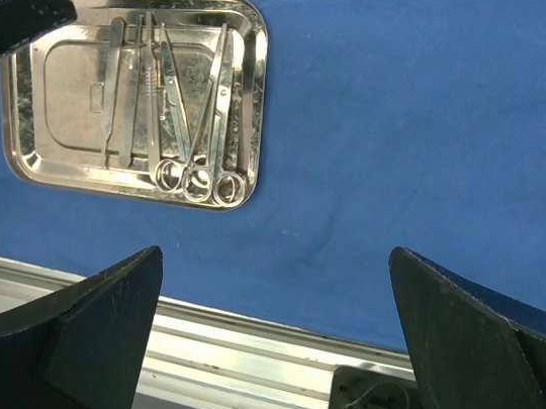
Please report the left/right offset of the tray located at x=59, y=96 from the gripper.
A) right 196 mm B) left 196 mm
B

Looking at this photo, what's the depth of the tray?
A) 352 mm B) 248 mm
A

